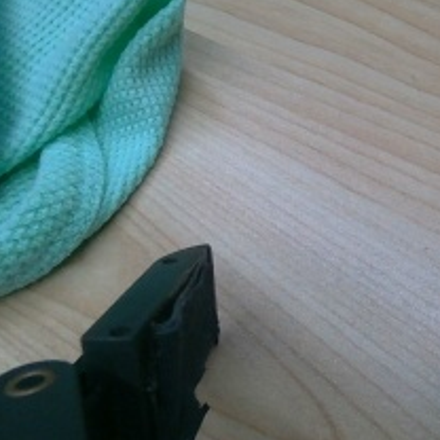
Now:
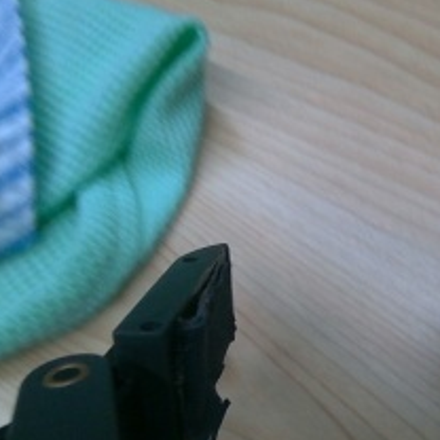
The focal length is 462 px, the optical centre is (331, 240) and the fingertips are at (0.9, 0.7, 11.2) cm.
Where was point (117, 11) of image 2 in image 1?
out of view
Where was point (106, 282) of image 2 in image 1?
[64, 237]
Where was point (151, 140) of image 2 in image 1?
[122, 100]
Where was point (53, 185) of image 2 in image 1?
[15, 139]
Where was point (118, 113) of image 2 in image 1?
[89, 70]
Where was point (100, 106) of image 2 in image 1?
[70, 62]
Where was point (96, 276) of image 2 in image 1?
[53, 230]
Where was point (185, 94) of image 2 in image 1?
[160, 54]
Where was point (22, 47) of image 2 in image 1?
out of view
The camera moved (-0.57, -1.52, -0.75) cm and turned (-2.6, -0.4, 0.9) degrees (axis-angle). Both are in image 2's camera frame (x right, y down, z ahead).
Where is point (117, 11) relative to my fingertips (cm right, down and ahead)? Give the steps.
Same point in image 1: out of view, so can't triangulate
Depth: about 13.7 cm
Right of the camera = (x - centre x) * depth / focal length = (117 - 331) * 13.7 / 462 = -6.3 cm
Down from the camera = (y - centre y) * depth / focal length = (11 - 240) * 13.7 / 462 = -6.8 cm
Offset = (right, down, depth) - fingertips = (-6.3, -6.8, 13.7) - (0.9, 0.7, 11.2) = (-7.2, -7.5, 2.5) cm
Is that point where the fingertips would close? no
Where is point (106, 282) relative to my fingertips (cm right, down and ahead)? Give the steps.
Same point in image 1: (64, 237)
Lens distortion: small
With the camera's turn undone = (64, 237) rotated by (2.6, 0.4, -0.9) degrees = (68, 220)
Parallax in y = 220 - 282 = -62 px
Pixels from centre = 220 - 240 = -20 px
Depth = (focal length * move down - pixels from centre * move ahead) / parallax = (462 * (-1.52) - (-20) * (-0.75)) / (-62) = (-702.24 - 15) / (-62) = -717.24 / (-62) = 11.6 cm
Right of the camera = (x - centre x) * depth / focal length = (106 - 331) * 11.6 / 462 = -5.6 cm
Down from the camera = (y - centre y) * depth / focal length = (282 - 240) * 11.6 / 462 = 1.1 cm
Offset = (right, down, depth) - fingertips = (-5.6, 1.1, 11.6) - (0.9, 0.7, 11.2) = (-6.5, 0.4, 0.4) cm
Is that point where the fingertips would close? no
